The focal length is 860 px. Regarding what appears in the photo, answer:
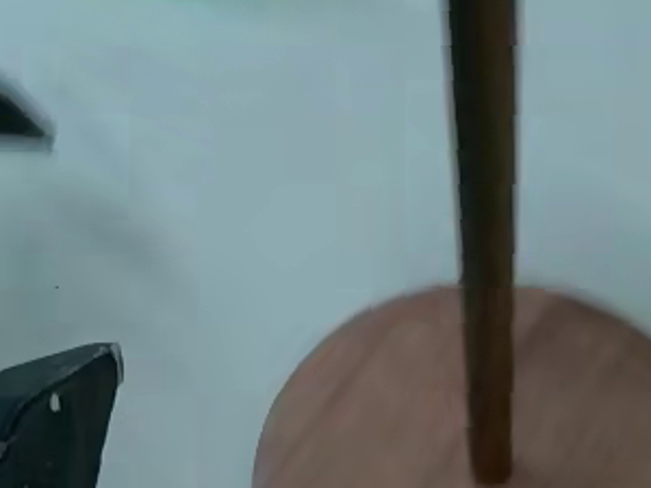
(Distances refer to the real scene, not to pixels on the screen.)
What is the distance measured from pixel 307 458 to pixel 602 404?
0.291 ft

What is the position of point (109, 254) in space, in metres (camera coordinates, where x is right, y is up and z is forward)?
(-0.082, -0.004, 0.325)

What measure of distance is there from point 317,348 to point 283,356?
0.017 m

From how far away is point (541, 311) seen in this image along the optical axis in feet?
0.898

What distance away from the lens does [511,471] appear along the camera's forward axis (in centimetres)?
24.1

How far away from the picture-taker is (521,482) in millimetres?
238

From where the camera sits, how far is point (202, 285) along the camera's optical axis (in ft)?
1.019

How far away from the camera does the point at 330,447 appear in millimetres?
252

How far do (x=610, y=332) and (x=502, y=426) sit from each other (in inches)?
2.42

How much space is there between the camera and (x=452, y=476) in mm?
242

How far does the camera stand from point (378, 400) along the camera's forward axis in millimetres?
261

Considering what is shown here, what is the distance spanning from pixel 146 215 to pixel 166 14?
15.0cm

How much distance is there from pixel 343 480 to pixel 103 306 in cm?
11.6

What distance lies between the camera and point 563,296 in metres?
0.276

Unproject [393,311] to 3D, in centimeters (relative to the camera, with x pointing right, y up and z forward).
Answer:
(2.2, -2.2, 28.1)

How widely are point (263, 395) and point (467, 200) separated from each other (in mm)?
135

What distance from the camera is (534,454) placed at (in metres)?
0.243

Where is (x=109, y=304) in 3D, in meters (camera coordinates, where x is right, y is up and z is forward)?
(-0.078, -0.022, 0.309)
